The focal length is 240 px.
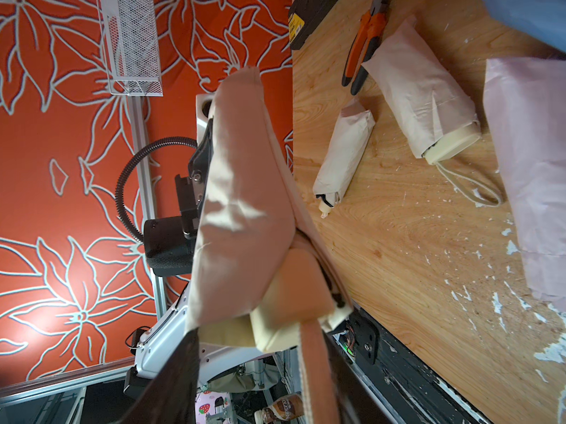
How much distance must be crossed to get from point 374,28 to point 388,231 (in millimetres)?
291

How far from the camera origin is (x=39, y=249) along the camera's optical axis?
21.52 inches

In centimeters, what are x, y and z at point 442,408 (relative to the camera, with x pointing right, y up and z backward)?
(21.3, -24.8, -35.5)

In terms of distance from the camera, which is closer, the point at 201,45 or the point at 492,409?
the point at 492,409

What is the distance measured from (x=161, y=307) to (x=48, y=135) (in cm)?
51.9

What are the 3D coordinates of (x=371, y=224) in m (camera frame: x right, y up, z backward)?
(0.152, -0.019, -0.441)

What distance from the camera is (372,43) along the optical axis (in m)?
0.380

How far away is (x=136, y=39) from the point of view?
51.0 cm

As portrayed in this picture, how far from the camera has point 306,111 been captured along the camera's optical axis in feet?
2.015

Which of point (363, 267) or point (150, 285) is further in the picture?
point (150, 285)

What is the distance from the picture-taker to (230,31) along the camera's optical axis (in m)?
0.625

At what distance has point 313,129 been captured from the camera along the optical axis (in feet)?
1.940

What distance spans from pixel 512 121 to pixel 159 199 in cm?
68.2

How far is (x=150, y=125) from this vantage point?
23.36 inches

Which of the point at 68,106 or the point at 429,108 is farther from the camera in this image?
the point at 68,106

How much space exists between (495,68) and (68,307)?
934 mm

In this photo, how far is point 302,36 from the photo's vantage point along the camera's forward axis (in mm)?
562
